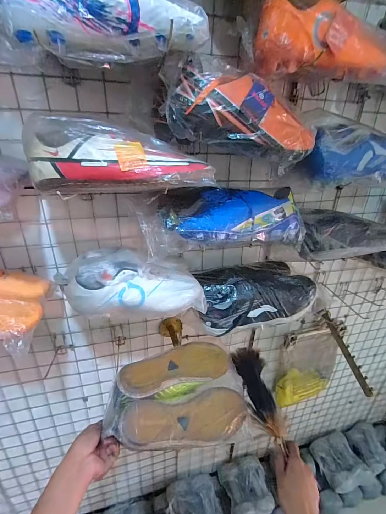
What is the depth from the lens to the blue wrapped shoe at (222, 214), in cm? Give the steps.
Edges: (160, 217), (300, 217)
True size across the view: about 27.2 cm
Size in the image = 300 - 160 = 140 px
Focal length: about 260 px
Distance from the camera = focal length * true size / size in the image = 260 * 27.2 / 140 = 50.5 cm
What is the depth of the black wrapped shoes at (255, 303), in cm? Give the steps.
Edges: (198, 314), (317, 287)
True size across the view: about 28.7 cm
Size in the image = sqrt((317 - 198)^2 + (314 - 287)^2) = 122 px
Distance from the camera = focal length * true size / size in the image = 260 * 28.7 / 122 = 61.2 cm
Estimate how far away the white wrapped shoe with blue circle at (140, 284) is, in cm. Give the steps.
Edges: (59, 283), (199, 284)
True size across the view: about 27.5 cm
Size in the image = sqrt((199 - 59)^2 + (284 - 283)^2) = 140 px
Distance from the camera = focal length * true size / size in the image = 260 * 27.5 / 140 = 51.1 cm
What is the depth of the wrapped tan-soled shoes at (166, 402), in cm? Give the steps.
Edges: (105, 408), (247, 408)
True size across the view: about 29.3 cm
Size in the image = 247 - 105 = 142 px
Distance from the camera = focal length * true size / size in the image = 260 * 29.3 / 142 = 53.6 cm
